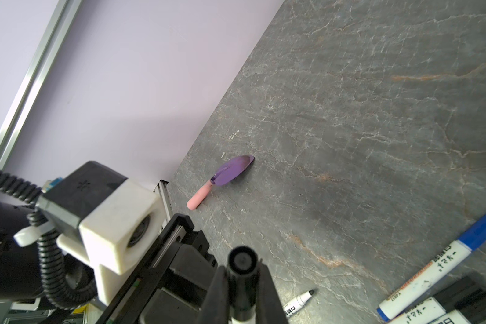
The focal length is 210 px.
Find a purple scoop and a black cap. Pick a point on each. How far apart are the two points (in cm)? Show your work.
Purple scoop: pixel (235, 166), depth ≈ 45.0 cm
Black cap: pixel (453, 296), depth ≈ 18.6 cm
Gap in the image plane ≈ 22.7 cm
Depth gap = 45.0 − 18.6 = 26.4 cm
Distance = √(gap in the image plane² + depth gap²) = √(22.7² + 26.4²) = 34.8 cm
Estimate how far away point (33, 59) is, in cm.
42.7
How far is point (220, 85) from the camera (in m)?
0.635
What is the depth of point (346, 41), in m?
0.379
